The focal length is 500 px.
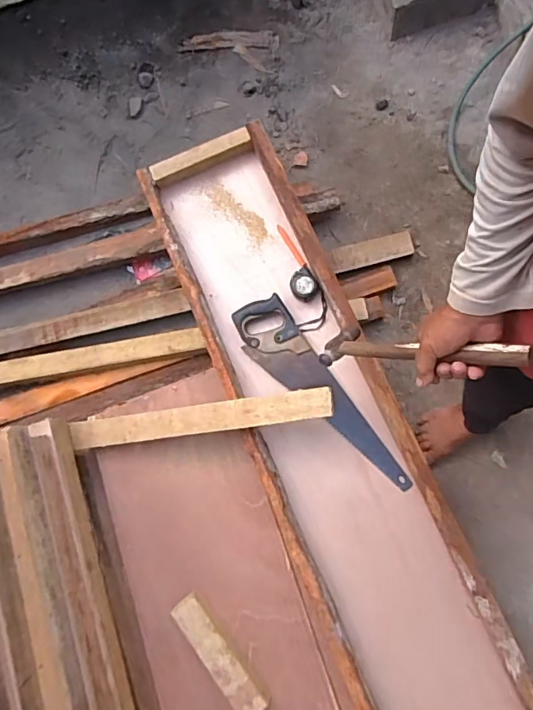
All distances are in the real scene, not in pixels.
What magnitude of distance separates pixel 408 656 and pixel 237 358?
2.108ft

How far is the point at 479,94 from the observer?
4.125ft

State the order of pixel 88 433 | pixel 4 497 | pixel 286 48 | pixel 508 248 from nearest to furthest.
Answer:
pixel 508 248
pixel 4 497
pixel 88 433
pixel 286 48

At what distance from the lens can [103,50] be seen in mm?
1389

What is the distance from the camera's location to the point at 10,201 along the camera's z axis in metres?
1.469

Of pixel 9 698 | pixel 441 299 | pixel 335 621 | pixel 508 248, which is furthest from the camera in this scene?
pixel 441 299

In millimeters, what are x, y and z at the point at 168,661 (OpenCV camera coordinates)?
(-178, 571, 1080)

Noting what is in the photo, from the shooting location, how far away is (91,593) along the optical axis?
39.08 inches

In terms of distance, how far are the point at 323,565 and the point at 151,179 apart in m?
0.883

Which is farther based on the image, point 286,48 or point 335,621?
point 286,48

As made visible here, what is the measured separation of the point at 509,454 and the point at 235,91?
4.009ft

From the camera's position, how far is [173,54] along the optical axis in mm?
1397

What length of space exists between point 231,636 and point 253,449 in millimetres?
345

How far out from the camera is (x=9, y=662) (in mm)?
790

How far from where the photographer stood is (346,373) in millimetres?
1054

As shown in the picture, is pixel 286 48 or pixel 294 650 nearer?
pixel 294 650

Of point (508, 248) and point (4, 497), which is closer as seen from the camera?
point (508, 248)

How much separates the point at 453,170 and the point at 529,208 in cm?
96.4

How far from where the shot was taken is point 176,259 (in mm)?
1088

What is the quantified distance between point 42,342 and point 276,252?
2.061 ft

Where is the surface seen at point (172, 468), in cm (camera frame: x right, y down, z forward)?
(-18.8, 22.3, 111.1)

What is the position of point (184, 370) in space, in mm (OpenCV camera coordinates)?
(-198, 25, 1302)

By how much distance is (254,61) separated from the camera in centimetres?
138.4
